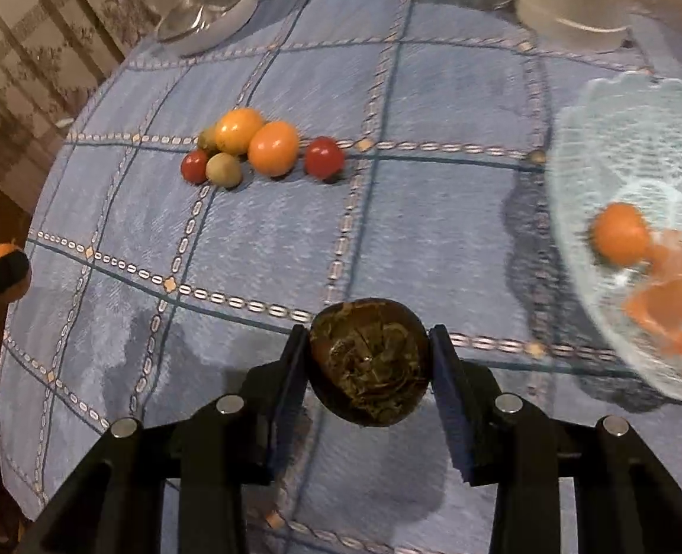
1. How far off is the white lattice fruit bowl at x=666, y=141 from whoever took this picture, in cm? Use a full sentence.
Looking through the camera, the white lattice fruit bowl at x=666, y=141 is about 17.1 cm away.
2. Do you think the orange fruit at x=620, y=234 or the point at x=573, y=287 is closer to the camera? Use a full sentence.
The nearer to the camera, of the orange fruit at x=620, y=234 and the point at x=573, y=287, is the orange fruit at x=620, y=234.
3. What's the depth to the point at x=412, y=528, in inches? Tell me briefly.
The point at x=412, y=528 is at a depth of 6.5 in.
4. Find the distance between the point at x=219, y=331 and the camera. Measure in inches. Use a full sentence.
From where the picture was taken, the point at x=219, y=331 is about 9.3 in away.
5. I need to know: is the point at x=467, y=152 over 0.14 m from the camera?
yes
